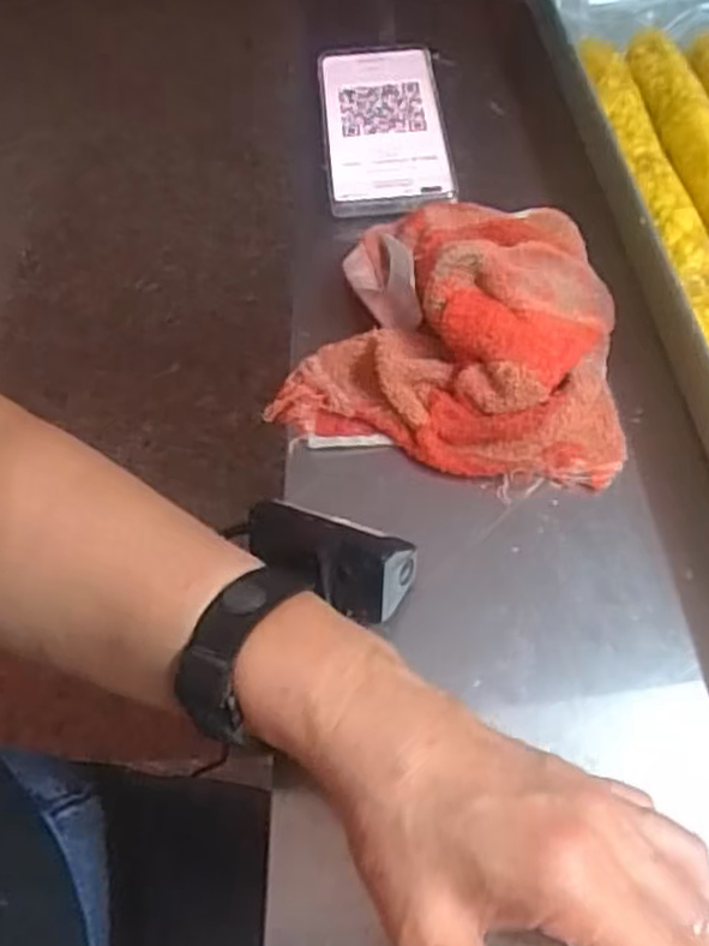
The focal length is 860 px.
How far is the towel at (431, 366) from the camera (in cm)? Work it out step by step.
Edge pixels: (264, 414), (618, 414)
True size ≈ 17.5 cm
Size in pixels = 618 - 264 = 354 px
Distance = focal length · true size / size in pixels = 860 · 17.5 / 354 = 42.5 cm
